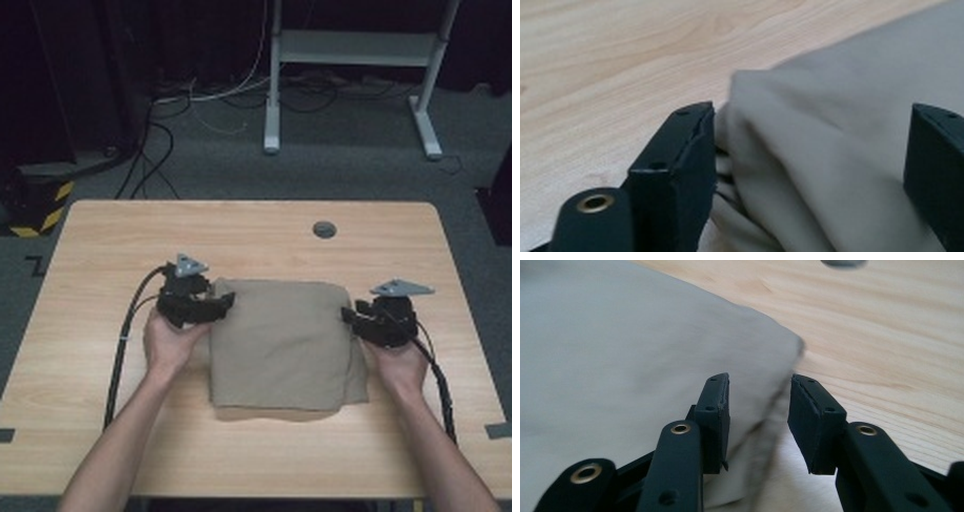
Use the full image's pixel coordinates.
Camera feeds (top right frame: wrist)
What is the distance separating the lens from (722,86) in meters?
0.201

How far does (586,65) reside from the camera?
204mm

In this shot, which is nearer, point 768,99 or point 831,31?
point 768,99

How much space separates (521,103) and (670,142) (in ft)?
0.464

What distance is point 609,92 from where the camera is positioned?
196 millimetres

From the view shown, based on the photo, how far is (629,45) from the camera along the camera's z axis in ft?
0.696

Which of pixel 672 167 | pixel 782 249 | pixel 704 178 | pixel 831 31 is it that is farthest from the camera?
pixel 831 31

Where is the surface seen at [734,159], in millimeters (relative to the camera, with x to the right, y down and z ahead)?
(-2, 12, 136)

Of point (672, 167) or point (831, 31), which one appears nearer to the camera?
point (672, 167)

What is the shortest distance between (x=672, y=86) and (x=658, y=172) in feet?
0.435

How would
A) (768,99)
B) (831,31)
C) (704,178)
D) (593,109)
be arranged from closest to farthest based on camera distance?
(704,178)
(768,99)
(593,109)
(831,31)

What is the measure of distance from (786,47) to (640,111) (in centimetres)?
8.7

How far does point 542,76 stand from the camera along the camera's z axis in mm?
199

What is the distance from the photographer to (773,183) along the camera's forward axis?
0.125 meters

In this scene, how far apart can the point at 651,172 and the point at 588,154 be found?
0.389 ft

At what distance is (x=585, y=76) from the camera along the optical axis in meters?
0.201

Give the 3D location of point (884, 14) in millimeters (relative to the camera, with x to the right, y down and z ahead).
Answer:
(90, -69, 234)

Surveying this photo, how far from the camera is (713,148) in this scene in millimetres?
101

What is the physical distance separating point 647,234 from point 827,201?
0.050 meters

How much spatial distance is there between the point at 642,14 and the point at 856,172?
16.2cm

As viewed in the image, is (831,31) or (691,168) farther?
(831,31)

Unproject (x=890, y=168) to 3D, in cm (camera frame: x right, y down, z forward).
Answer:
(4.6, 1.3, 11.7)

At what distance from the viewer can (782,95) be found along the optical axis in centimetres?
14.7
